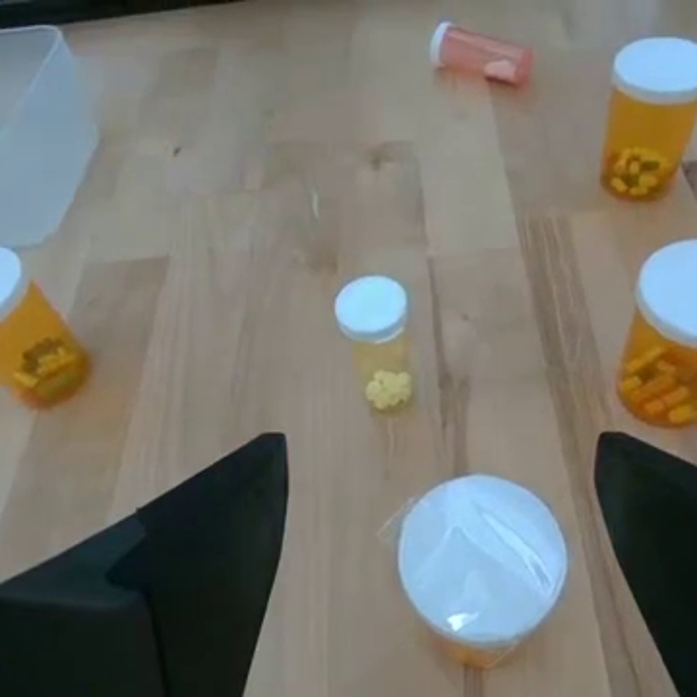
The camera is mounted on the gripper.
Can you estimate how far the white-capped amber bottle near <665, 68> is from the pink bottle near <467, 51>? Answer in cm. 15 cm
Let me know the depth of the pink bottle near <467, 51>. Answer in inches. 16 in
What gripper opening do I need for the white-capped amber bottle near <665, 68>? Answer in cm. 4 cm
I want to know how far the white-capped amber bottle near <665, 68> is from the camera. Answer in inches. 11 in
